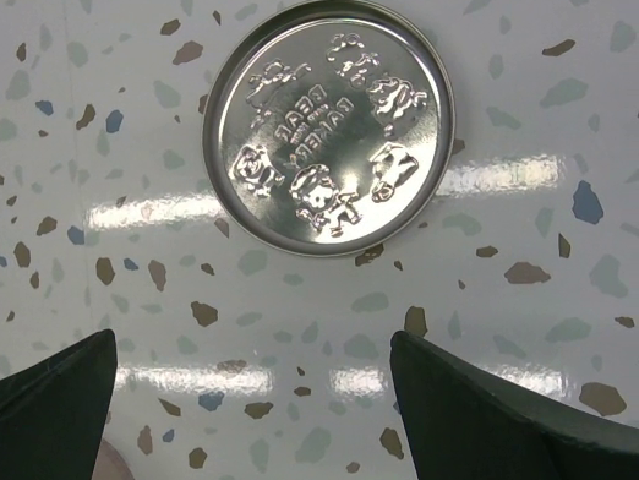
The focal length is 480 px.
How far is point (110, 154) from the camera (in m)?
0.317
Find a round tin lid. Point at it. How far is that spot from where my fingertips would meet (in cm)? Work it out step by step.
Where the fingertips would meet: at (252, 343), depth: about 14.9 cm
Round tin lid: at (329, 113), depth: about 26.8 cm
Ahead = object depth - fingertip depth = 26.8 - 14.9 = 11.9 cm
Right of the fingertips: about 4.2 cm
Down from the fingertips: about -11.4 cm
Straight-line distance = sqrt(ahead^2 + right^2 + down^2) = sqrt(11.9^2 + 4.2^2 + (-11.4)^2) = 17.0 cm
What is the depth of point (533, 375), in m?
0.252
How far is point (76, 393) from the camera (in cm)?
11.7
